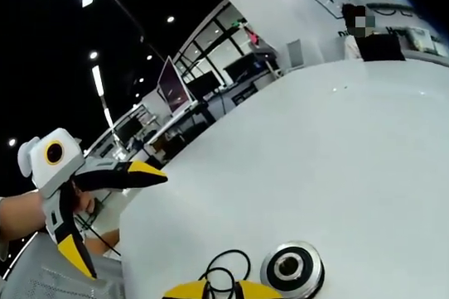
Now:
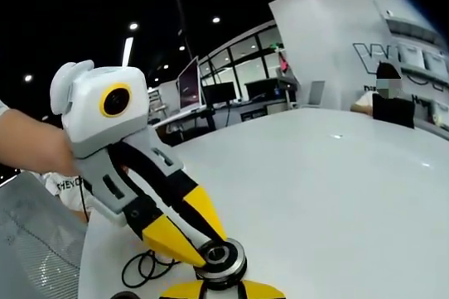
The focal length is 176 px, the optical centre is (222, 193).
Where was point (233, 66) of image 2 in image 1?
[205, 56]
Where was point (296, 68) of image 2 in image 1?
[266, 36]
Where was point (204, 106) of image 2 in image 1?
[195, 102]
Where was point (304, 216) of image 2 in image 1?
[356, 187]
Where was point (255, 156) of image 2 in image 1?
[271, 134]
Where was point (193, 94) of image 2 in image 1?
[178, 95]
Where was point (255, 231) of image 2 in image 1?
[312, 221]
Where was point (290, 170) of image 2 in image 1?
[316, 138]
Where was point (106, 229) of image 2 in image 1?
[142, 265]
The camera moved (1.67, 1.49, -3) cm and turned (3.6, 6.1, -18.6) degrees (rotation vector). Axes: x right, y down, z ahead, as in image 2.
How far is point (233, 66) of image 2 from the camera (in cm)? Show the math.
Same point in image 1: (205, 56)
Lens distortion: too large to triangulate
Depth ≈ 280.2 cm
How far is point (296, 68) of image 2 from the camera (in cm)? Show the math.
Same point in image 1: (266, 36)
Lens distortion: too large to triangulate
Depth ≈ 153.4 cm
